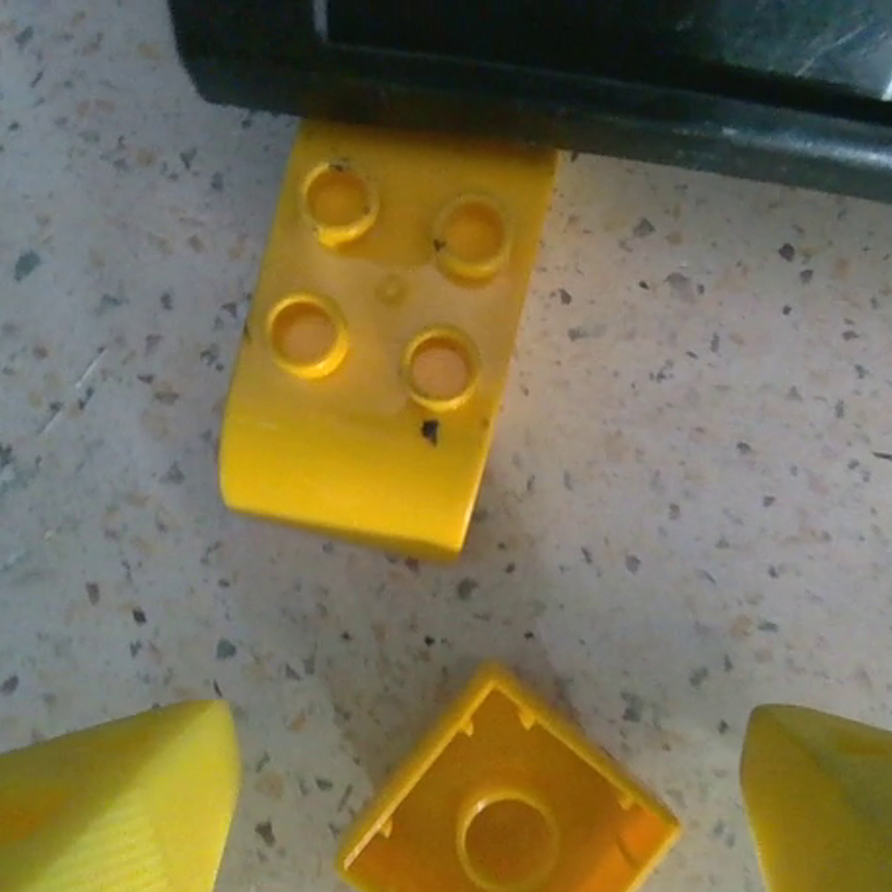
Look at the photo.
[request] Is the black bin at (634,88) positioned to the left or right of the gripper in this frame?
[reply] right
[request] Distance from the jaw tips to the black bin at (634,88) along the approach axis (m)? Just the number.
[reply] 0.020
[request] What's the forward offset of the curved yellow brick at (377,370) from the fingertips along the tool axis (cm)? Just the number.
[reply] 1.6
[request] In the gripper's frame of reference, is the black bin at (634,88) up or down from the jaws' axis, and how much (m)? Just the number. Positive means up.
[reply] 0.072
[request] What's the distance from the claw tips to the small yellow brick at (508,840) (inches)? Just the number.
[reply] 0.5
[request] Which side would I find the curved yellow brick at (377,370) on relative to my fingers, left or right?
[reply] left
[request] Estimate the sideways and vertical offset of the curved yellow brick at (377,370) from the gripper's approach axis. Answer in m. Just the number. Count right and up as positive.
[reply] [-0.013, 0.042]
